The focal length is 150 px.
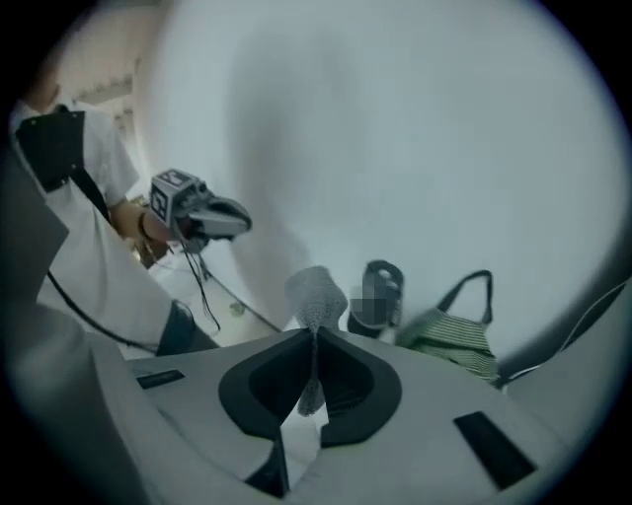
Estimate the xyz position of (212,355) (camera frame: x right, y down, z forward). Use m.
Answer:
(-0.060, 0.062, 0.066)

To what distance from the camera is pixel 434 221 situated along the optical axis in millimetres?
230

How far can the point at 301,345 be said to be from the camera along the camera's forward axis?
7.8 centimetres

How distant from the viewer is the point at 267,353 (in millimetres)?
69

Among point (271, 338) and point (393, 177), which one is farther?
point (393, 177)

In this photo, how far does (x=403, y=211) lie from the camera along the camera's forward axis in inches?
10.00

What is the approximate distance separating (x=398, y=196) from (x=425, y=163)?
7.6 centimetres

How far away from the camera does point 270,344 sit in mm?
75

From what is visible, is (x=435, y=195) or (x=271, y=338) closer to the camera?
(x=271, y=338)

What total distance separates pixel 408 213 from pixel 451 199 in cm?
8.3

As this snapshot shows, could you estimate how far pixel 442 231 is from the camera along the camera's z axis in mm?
227

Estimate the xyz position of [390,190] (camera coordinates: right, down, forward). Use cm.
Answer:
(14.0, -10.9, 25.2)

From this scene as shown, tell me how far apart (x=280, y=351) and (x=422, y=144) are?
1.069 feet

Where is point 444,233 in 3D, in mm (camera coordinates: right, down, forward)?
(240, -30, 226)

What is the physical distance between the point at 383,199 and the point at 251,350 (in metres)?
0.30

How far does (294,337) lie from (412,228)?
0.28 meters

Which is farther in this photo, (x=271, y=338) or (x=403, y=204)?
(x=403, y=204)

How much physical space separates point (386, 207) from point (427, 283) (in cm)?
18.7

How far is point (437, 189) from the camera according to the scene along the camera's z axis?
208 mm

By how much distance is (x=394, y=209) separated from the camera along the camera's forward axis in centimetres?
26.1

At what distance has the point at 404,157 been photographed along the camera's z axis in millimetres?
215
